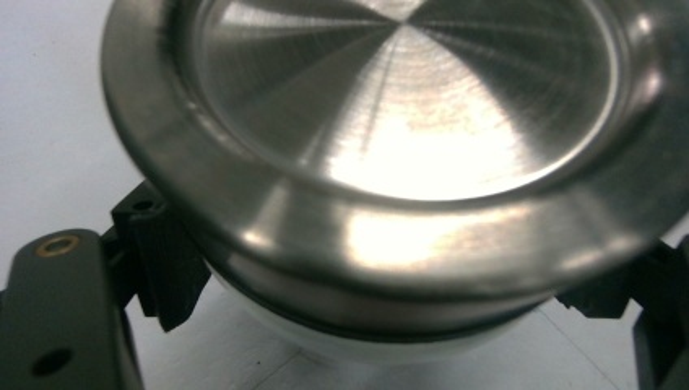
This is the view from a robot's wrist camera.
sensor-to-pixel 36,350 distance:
50 mm
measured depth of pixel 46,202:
144 mm
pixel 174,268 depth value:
79 mm
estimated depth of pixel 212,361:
120 mm
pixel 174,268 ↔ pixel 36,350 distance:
30 mm
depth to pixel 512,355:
123 mm
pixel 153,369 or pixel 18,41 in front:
Pixel 153,369
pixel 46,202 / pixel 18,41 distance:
103 mm
